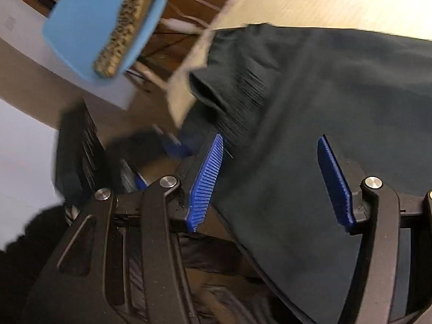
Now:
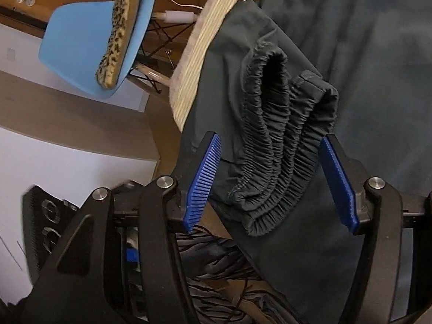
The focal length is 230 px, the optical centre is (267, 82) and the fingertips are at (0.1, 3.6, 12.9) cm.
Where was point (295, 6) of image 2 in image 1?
[283, 37]
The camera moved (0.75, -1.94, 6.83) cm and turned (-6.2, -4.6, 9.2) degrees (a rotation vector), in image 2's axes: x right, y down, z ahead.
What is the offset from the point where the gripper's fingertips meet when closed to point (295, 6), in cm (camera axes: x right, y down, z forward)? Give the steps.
Same point in image 1: (283, 37)
Lens distortion: small
With the camera's turn undone = (283, 37) rotated by (6.2, 4.6, -9.2) degrees = (293, 7)
Disparity in x = 293 - 295 = -2 px, too small to triangulate
Depth ~ 19.8 cm
Right of the camera ~ 2.5 cm
Down from the camera ~ -6.9 cm
Offset = (right, down, depth) - fingertips = (2.5, -6.9, 19.8) - (0.1, 3.6, 12.9) = (2.4, -10.5, 6.9) cm
If I closed now, would that point be between the fingertips? no
